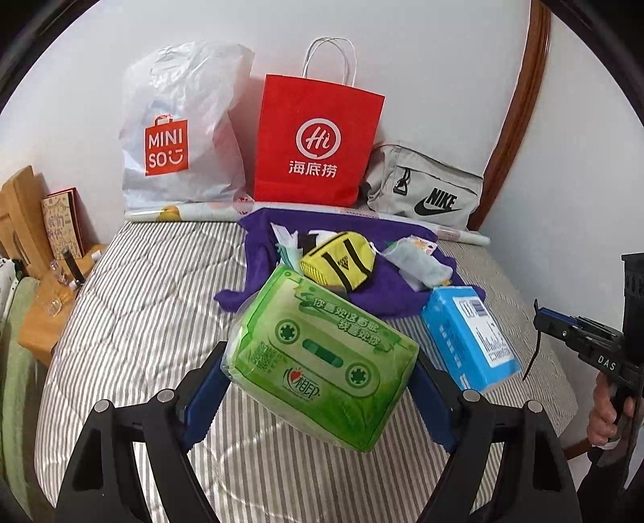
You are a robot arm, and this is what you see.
Point 163,250 lies at roughly 34.6 cm from the camera.
Point 486,252 lies at roughly 59.0 cm from the camera.
Measured from the camera, the farther of point 329,455 and point 420,321 is point 420,321.
The camera is separated from point 509,332 by 36.9 cm.
Measured from the camera, the farther of point 505,212 and point 426,295 is point 505,212.
